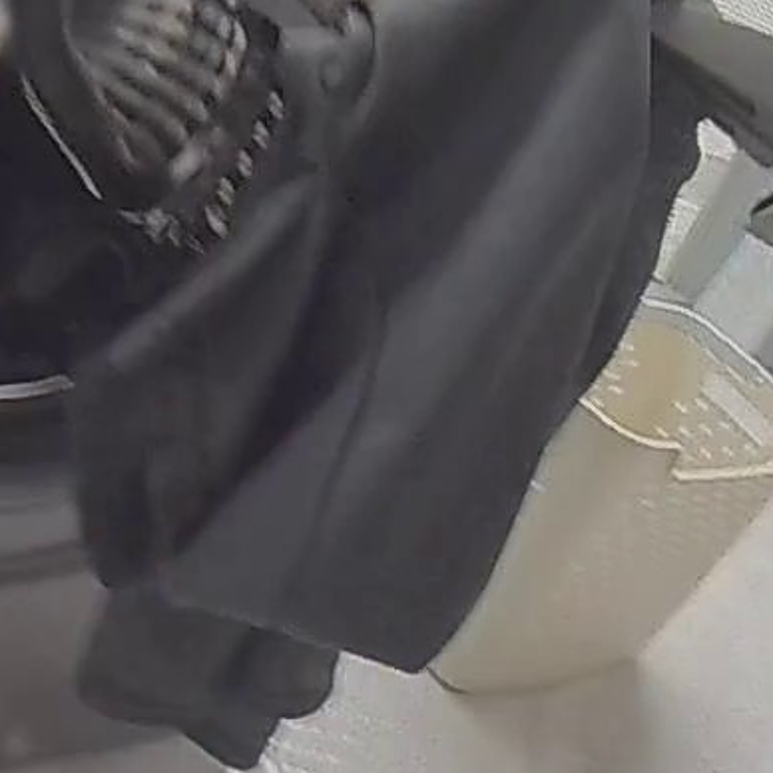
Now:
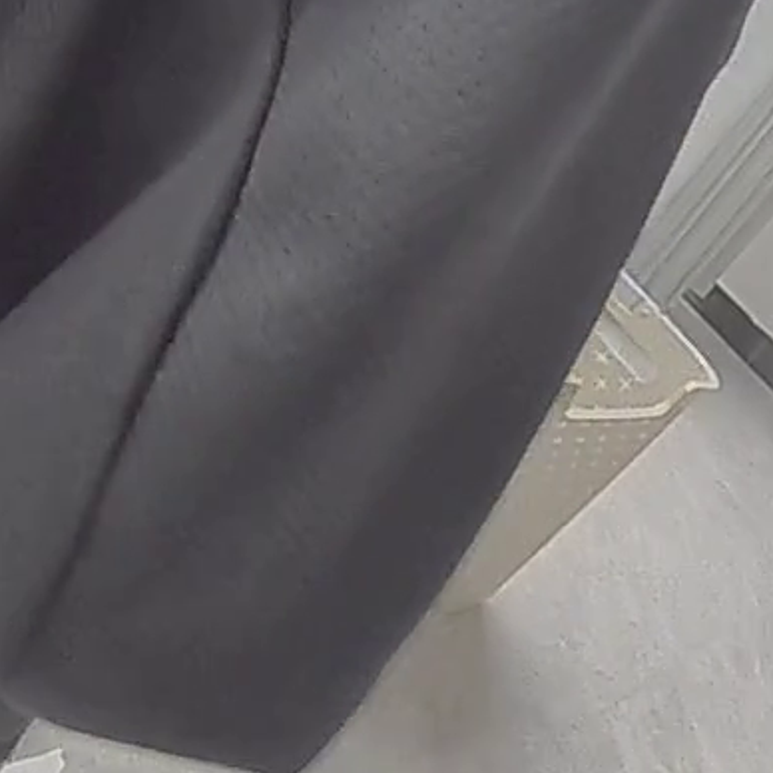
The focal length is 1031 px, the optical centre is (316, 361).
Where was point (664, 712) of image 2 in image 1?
out of view
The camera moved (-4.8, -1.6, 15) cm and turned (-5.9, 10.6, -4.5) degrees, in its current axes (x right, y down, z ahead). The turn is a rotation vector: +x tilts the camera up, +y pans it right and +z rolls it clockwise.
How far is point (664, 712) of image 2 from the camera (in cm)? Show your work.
In image 1: out of view, so can't triangulate
Estimated depth ≈ 113.5 cm
